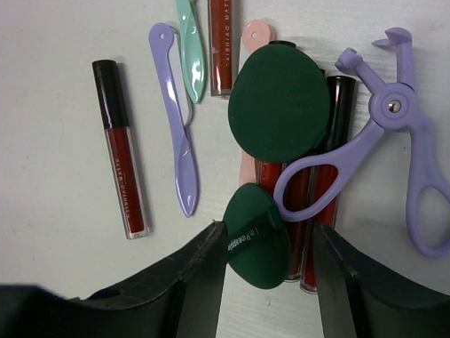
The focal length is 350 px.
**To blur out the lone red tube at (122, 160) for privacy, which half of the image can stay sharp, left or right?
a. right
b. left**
a

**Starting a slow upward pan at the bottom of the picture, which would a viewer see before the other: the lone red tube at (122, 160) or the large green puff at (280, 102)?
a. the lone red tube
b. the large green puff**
a

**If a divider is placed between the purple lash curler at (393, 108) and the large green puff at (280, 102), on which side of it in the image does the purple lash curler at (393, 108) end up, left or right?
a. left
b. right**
b

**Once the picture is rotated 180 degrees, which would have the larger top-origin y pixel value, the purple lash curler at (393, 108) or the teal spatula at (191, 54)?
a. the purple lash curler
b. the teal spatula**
b

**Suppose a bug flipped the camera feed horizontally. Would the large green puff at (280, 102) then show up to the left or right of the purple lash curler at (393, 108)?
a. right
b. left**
a

